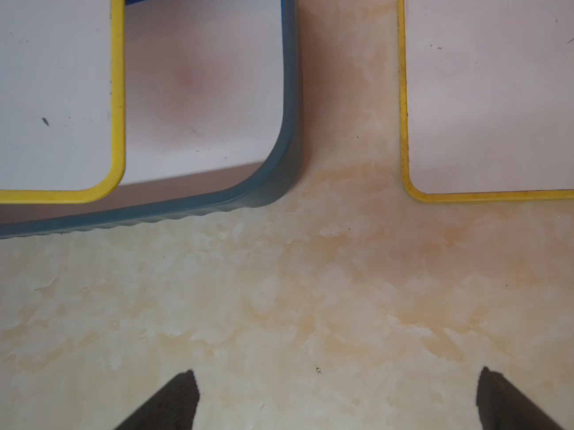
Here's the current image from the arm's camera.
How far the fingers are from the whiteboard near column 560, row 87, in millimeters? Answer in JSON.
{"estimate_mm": 264}
